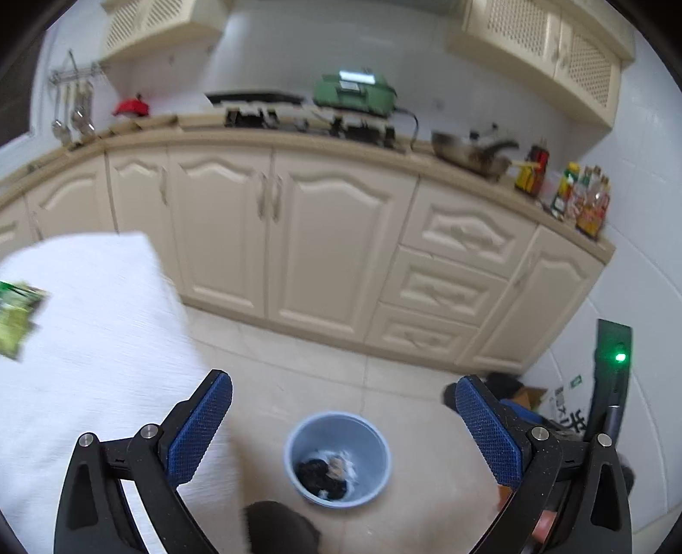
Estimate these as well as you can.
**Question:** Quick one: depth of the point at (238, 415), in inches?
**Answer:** 32.0 in.

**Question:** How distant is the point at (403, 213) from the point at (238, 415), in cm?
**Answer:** 82.5 cm.

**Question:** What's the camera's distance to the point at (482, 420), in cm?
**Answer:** 8.5 cm.

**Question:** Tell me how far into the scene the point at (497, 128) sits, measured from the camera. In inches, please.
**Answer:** 39.7 in.

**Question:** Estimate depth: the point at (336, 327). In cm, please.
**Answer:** 102.7 cm.

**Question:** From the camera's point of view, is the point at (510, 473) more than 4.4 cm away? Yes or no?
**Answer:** Yes.

